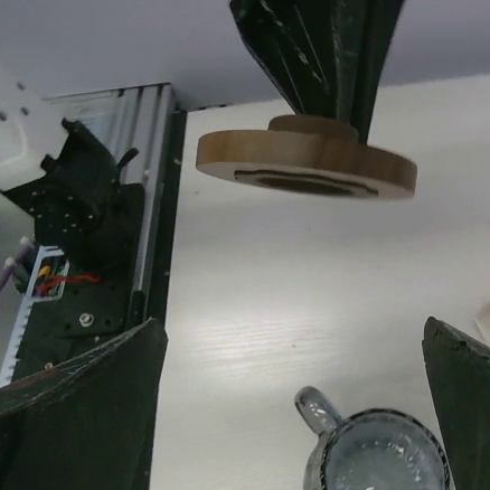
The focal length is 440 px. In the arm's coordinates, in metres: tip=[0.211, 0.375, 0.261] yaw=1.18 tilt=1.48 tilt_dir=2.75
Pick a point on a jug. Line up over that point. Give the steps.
Jug: at (378, 482)
Going straight down, the gripper lands at: (308, 471)
Offset right in the image ≈ 0.055 m
Offset up in the image ≈ -0.009 m
Image right, in the arm's axes = (cos(yaw), sin(yaw)) = (cos(1.18), sin(1.18)) = (0.381, 0.925)
Image up, in the arm's axes = (-sin(yaw), cos(yaw)) = (-0.925, 0.381)
Move = offset right × image right + offset up × image up = 0.055 × (0.381, 0.925) + (-0.009) × (-0.925, 0.381) = (0.029, 0.047) m
Target = tip + move = (0.211, 0.375) + (0.029, 0.047) = (0.240, 0.422) m
Length of the move = √(0.029² + 0.047²) = 0.055 m
Lined up before the move (within 0.02 m)? 0.055 ≥ 0.02, so no
